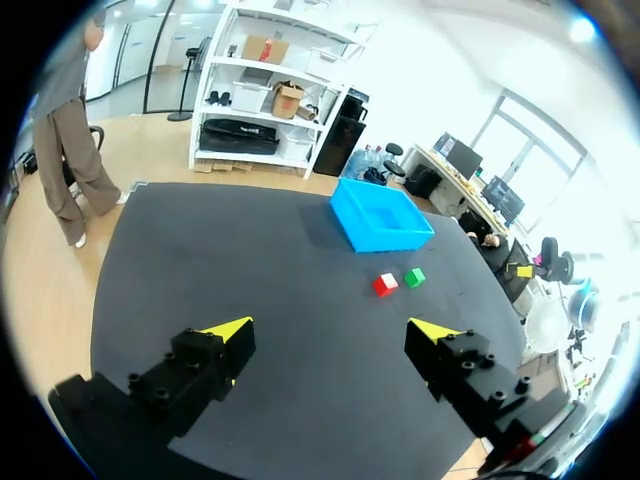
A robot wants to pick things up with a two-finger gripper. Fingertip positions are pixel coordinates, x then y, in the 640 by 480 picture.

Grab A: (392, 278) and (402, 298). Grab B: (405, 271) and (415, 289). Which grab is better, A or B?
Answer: B

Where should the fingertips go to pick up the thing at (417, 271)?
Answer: [[403, 271], [418, 290]]

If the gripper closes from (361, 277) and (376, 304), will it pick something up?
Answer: No

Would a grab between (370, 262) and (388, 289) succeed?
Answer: No

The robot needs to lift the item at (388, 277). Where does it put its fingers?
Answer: [[376, 274], [390, 299]]

